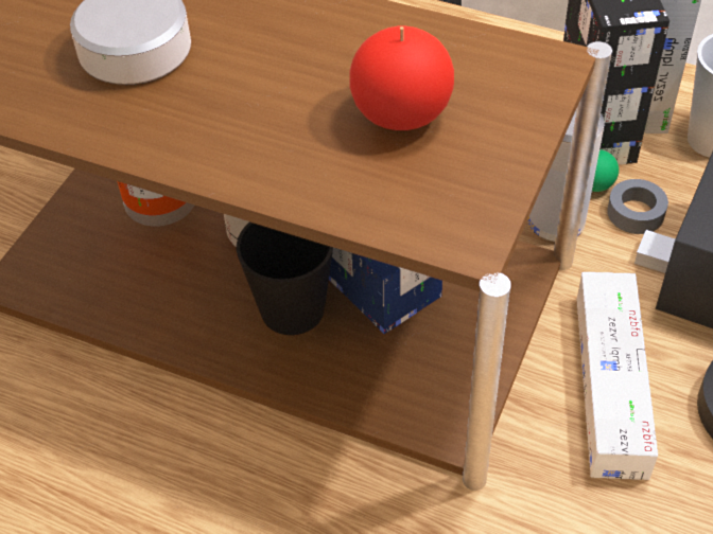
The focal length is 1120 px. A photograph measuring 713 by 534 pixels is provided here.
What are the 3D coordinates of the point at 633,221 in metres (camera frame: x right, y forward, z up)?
(0.254, 1.031, 0.041)

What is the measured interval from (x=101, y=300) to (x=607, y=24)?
19.78 inches

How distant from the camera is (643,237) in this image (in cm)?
101.8

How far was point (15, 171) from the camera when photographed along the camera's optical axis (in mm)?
1119

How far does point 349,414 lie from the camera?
0.911 metres

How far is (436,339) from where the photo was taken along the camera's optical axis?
957mm

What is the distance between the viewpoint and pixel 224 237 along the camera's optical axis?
103.8cm

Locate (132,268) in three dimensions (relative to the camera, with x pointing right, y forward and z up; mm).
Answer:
(-203, 1017, -1)

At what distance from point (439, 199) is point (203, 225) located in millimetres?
365

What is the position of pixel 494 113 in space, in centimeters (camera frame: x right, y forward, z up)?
(9.8, 79.4, 10.8)

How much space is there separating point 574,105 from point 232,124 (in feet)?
0.795

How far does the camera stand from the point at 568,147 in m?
0.943

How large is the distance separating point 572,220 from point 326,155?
28.6cm

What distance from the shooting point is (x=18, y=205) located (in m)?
1.089

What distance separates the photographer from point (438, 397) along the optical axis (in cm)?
91.9

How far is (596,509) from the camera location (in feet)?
2.836
